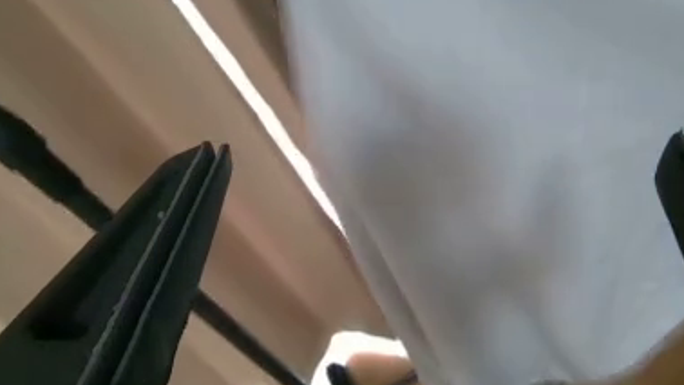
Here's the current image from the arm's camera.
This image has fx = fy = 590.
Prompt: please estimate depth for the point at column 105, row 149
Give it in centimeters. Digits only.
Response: 71.6

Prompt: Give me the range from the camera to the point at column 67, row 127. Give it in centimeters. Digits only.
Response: 67.3

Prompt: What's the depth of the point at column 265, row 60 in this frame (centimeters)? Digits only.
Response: 65.2

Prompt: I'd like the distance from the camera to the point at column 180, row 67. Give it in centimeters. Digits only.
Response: 65.8

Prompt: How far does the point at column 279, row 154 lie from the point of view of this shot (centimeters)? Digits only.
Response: 76.6

